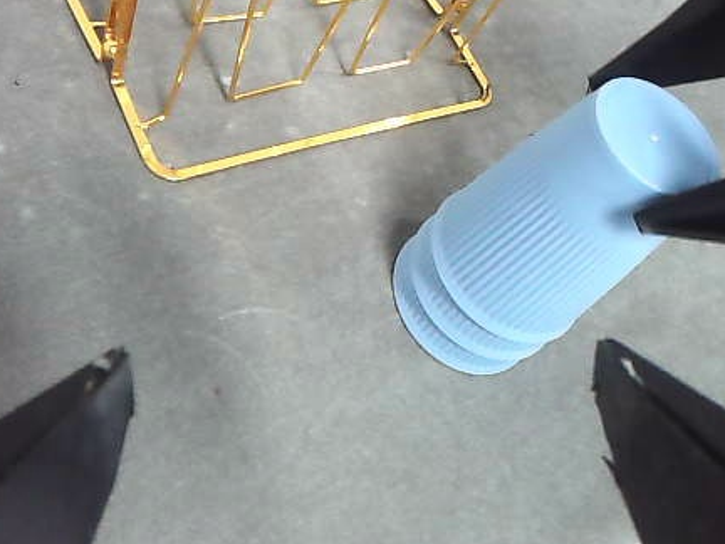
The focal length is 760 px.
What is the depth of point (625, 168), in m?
0.264
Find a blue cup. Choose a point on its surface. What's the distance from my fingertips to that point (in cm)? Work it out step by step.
Where the fingertips would meet: at (371, 367), depth ≈ 12.3 cm
Blue cup: at (517, 254), depth ≈ 30.9 cm
Ahead = object depth - fingertip depth = 30.9 - 12.3 = 18.6 cm
Right of the fingertips ≈ 6.1 cm
Down from the fingertips ≈ -0.1 cm
Straight-line distance = sqrt(ahead^2 + right^2 + down^2) = sqrt(18.6^2 + 6.1^2 + (-0.1)^2) = 19.6 cm
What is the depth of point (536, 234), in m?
0.300
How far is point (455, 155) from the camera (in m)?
0.455
